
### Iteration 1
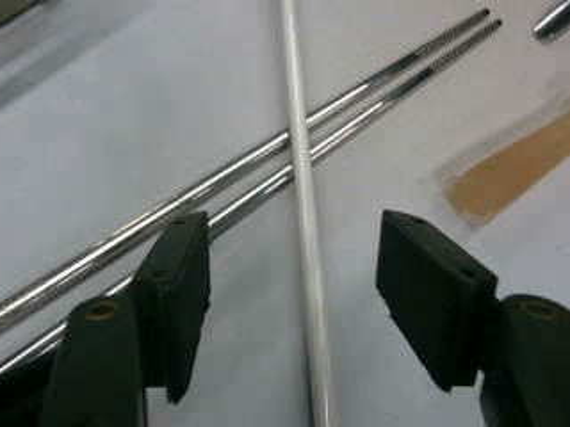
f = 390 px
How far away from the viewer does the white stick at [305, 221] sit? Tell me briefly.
The white stick at [305, 221] sits 14.4cm from the camera.
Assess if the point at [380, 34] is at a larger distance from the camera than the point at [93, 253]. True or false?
True
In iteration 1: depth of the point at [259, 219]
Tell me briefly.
The depth at the point at [259, 219] is 14.3cm.

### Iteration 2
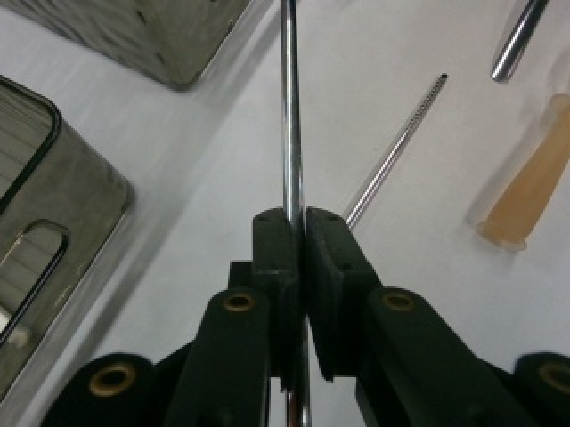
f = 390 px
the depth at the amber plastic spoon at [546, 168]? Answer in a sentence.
The distance from the camera to the amber plastic spoon at [546, 168] is 18.2cm.
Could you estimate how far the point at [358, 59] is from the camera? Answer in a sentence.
Judging by eye, the point at [358, 59] is 21.1cm from the camera.

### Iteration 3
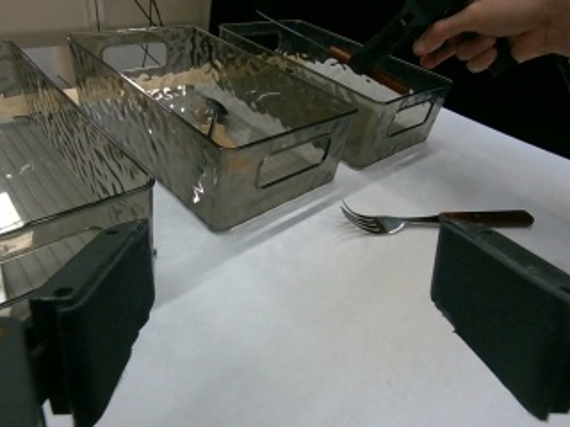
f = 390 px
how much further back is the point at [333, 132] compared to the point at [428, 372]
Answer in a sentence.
The range offset of the point at [333, 132] beyond the point at [428, 372] is 9.2cm.
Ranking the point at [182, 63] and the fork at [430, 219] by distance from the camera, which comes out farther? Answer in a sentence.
Comparing the fork at [430, 219] and the point at [182, 63], the more distant object is the point at [182, 63].
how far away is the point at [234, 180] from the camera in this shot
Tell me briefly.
The point at [234, 180] lies at roughly 27.3cm from the camera.
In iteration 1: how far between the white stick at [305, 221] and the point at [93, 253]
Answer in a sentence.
A string stretched from the white stick at [305, 221] to the point at [93, 253] would measure 7.6cm.
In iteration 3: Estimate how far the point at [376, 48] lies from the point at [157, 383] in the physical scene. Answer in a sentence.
The real-world distance between the point at [157, 383] and the point at [376, 48] is approximately 36.6cm.
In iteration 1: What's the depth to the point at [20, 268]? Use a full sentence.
The distance from the camera to the point at [20, 268] comes out to 12.8cm.
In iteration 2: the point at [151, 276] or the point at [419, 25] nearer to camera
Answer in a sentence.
Out of the point at [151, 276] and the point at [419, 25], closest to the camera is the point at [151, 276].
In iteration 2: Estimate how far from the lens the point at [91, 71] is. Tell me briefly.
The depth at the point at [91, 71] is 20.8cm.
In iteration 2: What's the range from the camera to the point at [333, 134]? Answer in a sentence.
The point at [333, 134] has a depth from the camera of 20.0cm.
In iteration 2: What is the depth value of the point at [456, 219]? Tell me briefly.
The camera is separated from the point at [456, 219] by 19.0cm.
